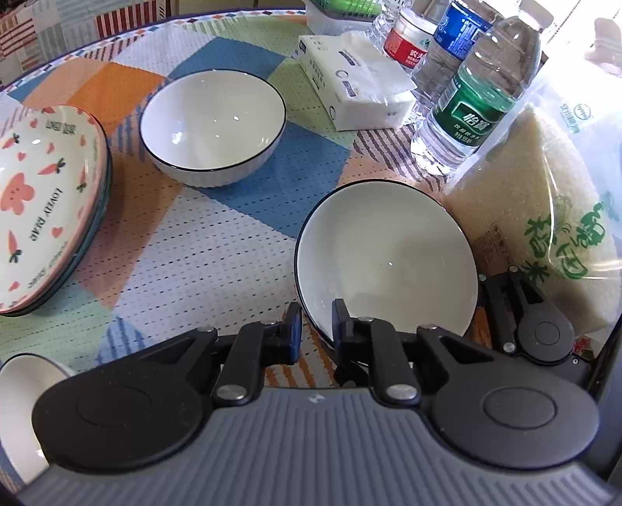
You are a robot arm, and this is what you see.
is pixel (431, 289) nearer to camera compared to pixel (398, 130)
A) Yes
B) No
A
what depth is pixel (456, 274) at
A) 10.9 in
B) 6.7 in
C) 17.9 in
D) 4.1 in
B
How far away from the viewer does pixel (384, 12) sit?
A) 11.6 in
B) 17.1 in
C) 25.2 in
A
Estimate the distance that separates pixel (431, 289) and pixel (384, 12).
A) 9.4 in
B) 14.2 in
B
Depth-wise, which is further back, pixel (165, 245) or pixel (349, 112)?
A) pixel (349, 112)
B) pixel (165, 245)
A
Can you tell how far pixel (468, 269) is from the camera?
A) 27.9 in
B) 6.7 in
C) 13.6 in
B
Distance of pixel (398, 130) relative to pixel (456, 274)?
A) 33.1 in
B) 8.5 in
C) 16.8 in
B
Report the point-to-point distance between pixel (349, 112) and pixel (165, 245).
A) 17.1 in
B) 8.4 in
B
